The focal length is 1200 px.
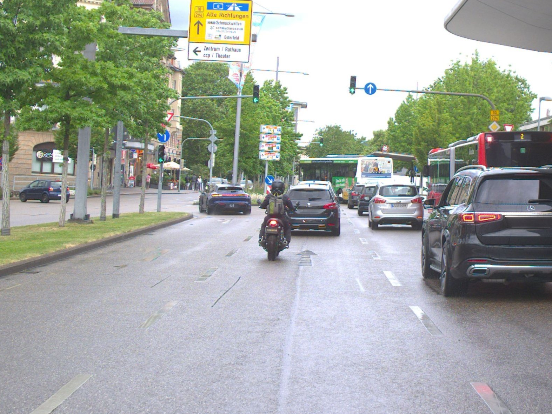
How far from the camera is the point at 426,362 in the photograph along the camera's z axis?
413 inches

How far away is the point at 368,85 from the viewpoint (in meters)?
55.5

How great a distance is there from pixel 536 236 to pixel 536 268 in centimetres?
41

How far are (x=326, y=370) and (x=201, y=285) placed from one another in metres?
8.10

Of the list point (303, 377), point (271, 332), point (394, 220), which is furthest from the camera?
point (394, 220)

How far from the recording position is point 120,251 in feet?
82.7

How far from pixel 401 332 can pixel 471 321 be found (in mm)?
1183

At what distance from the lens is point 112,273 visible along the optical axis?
1943 cm

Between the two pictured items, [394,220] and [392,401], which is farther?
[394,220]

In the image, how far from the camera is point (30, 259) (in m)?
20.4

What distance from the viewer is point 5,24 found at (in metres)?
26.9

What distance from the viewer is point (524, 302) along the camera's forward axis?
16.1m

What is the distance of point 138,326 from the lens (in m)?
12.9

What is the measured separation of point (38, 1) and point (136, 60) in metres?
12.7

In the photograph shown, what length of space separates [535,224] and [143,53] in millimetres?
26206

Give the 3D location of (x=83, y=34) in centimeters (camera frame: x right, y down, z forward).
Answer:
(-517, -461, 3239)

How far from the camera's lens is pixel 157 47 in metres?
39.9

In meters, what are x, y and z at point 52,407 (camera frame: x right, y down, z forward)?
(-1.53, 1.36, 8.24)

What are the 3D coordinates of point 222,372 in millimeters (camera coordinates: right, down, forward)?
(-441, 1349, 9870)

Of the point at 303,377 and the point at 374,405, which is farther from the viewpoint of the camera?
the point at 303,377

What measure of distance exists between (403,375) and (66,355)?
302cm

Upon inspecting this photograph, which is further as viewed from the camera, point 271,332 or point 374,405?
point 271,332

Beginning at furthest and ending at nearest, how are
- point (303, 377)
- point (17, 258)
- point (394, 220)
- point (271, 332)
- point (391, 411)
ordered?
1. point (394, 220)
2. point (17, 258)
3. point (271, 332)
4. point (303, 377)
5. point (391, 411)
